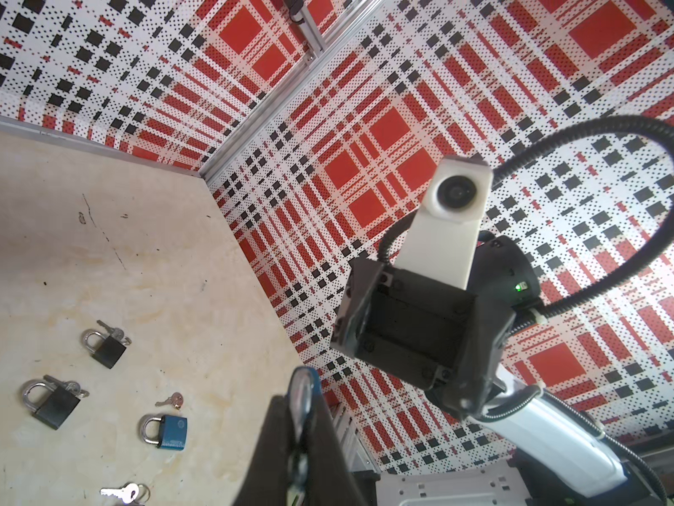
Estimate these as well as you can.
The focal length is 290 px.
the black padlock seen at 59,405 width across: 51 mm
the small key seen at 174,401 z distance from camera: 420 mm
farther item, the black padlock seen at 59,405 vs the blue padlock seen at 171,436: The blue padlock
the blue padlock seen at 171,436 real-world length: 59 mm
